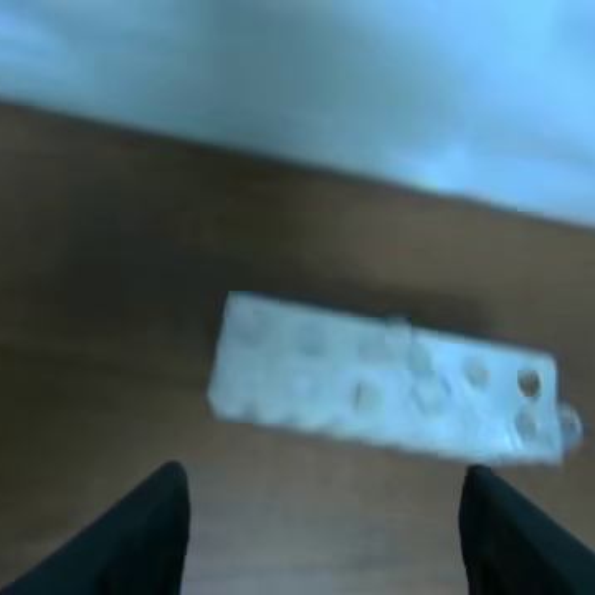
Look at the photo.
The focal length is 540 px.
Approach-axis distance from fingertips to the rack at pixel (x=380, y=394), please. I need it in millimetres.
approx. 152 millimetres
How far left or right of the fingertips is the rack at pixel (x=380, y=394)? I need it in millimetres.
25 millimetres right
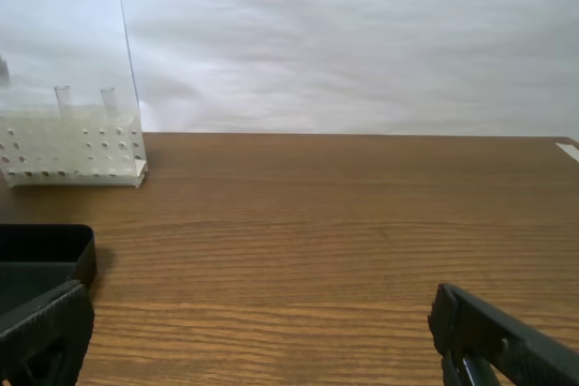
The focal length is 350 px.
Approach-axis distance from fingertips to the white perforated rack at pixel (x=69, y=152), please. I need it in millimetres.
approx. 317 millimetres
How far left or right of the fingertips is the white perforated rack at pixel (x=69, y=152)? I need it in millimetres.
267 millimetres left
